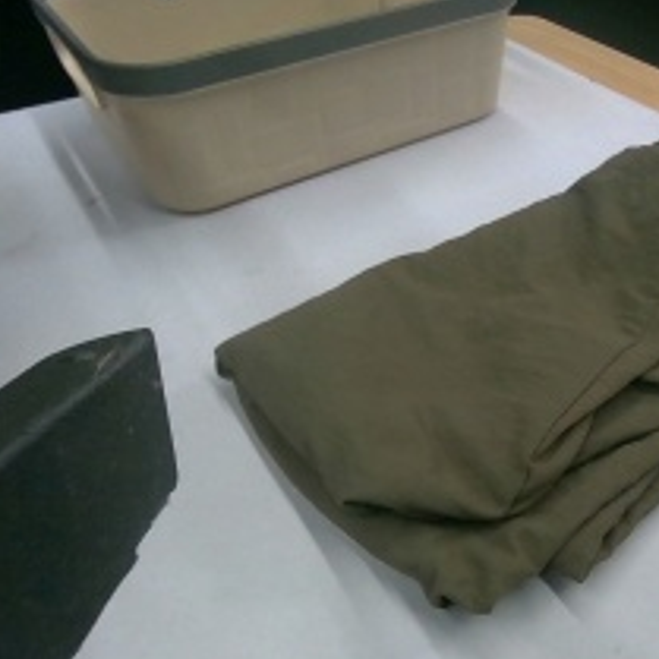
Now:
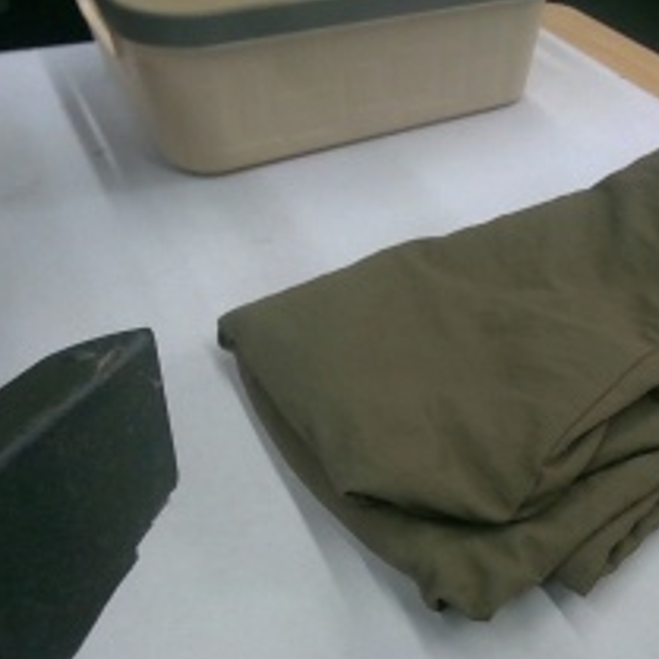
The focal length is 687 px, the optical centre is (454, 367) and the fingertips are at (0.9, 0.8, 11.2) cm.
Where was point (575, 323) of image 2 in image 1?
[556, 322]
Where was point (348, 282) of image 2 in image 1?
[336, 302]
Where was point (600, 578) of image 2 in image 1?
[596, 564]
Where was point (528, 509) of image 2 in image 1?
[521, 503]
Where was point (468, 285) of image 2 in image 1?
[451, 295]
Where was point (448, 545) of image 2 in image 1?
[447, 544]
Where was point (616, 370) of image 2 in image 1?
[598, 364]
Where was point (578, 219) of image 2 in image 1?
[554, 222]
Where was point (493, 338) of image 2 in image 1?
[478, 344]
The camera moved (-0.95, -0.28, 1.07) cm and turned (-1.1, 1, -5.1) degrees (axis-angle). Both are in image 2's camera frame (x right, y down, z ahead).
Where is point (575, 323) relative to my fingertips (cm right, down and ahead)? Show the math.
Match in image 1: (556, 322)
Lens distortion: small
Without the rotation = (556, 322) rotated by (1.1, -1, 5.1) degrees = (548, 318)
Disparity in x = 548 - 575 = -27 px
Pixels from centre = 548 - 454 = 94 px
Depth = (focal length · move right - pixels from centre · move ahead) / disparity = (687 · (-0.95) - 94 · 1.07) / (-27) = (-652.65 - 100.58) / (-27) = -753.23 / (-27) = 27.9 cm
Right of the camera = (x - centre x) · depth / focal length = (575 - 454) · 27.9 / 687 = 4.9 cm
Down from the camera = (y - centre y) · depth / focal length = (323 - 367) · 27.9 / 687 = -1.8 cm
Offset = (right, down, depth) - fingertips = (4.9, -1.8, 27.9) - (0.9, 0.8, 11.2) = (4.0, -2.6, 16.7) cm
If I closed now, would that point be between the fingertips? no
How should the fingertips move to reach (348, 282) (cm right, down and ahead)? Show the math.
Match in image 1: (336, 302)
Lens distortion: small
Without the rotation = (336, 302) rotated by (1.1, -1, 5.1) degrees = (330, 278)
Disparity in x = 330 - 348 = -18 px
Pixels from centre = 330 - 454 = -124 px
Depth = (focal length · move right - pixels from centre · move ahead) / disparity = (687 · (-0.95) - (-124) · 1.07) / (-18) = (-652.65 - (-132.68)) / (-18) = -519.97 / (-18) = 28.9 cm
Right of the camera = (x - centre x) · depth / focal length = (348 - 454) · 28.9 / 687 = -4.5 cm
Down from the camera = (y - centre y) · depth / focal length = (282 - 367) · 28.9 / 687 = -3.6 cm
Offset = (right, down, depth) - fingertips = (-4.5, -3.6, 28.9) - (0.9, 0.8, 11.2) = (-5.4, -4.4, 17.7) cm
If I closed now, would that point be between the fingertips? no
